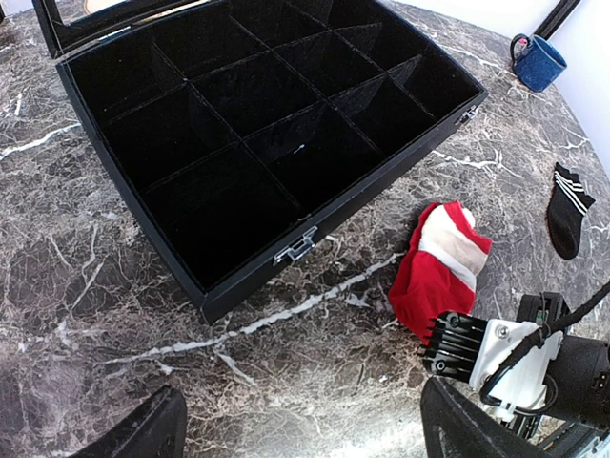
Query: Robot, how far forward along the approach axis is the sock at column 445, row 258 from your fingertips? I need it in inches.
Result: 6.7
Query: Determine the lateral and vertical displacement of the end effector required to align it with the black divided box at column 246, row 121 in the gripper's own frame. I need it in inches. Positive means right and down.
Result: [-2.0, -2.4]
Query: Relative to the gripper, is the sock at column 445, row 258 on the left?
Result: No
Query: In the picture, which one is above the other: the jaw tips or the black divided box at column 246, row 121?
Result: The black divided box at column 246, row 121
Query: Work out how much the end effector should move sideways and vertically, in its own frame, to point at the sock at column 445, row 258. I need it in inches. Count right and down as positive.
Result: [4.9, 1.7]
